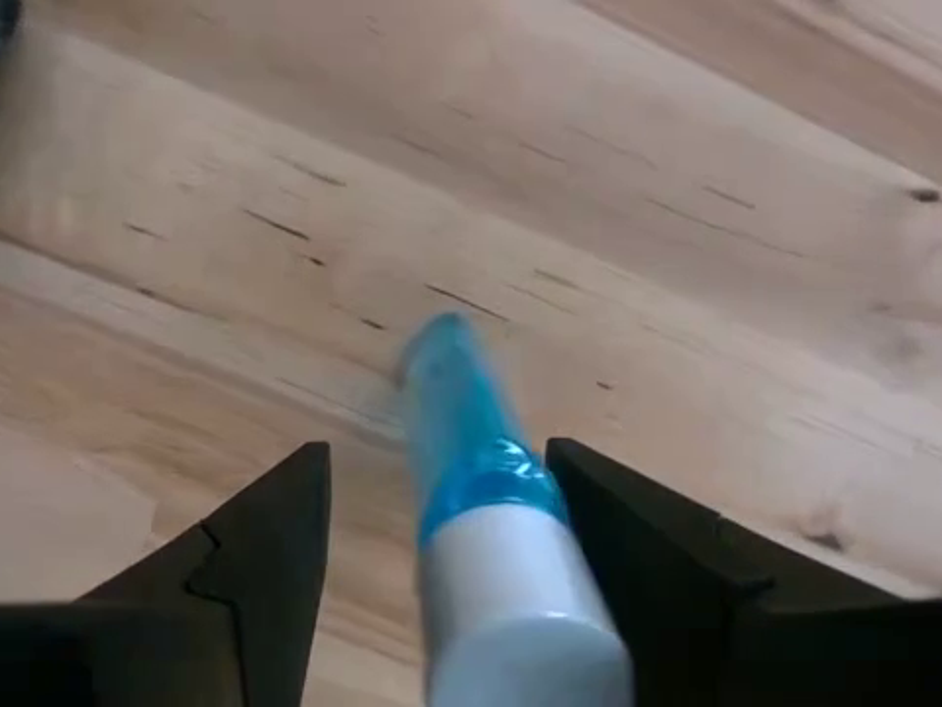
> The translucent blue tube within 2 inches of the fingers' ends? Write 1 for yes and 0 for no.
1
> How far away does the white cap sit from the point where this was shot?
Roughly 2.5 inches
